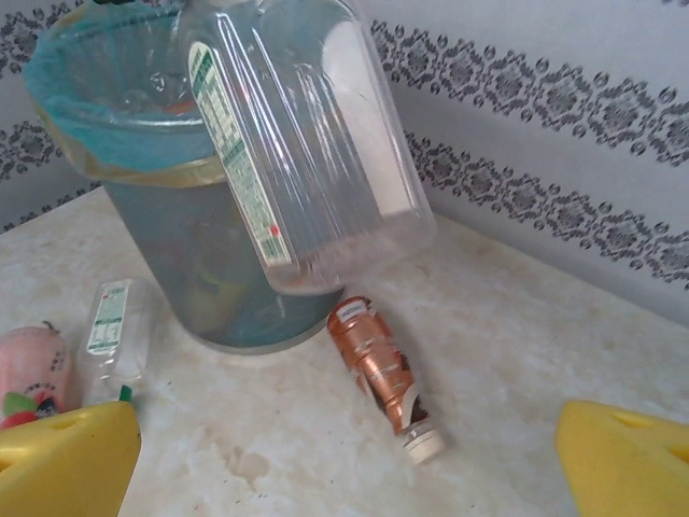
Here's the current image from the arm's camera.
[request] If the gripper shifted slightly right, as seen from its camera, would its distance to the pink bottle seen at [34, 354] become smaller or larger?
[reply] Larger
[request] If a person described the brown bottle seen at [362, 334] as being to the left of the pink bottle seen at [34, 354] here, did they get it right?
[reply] No
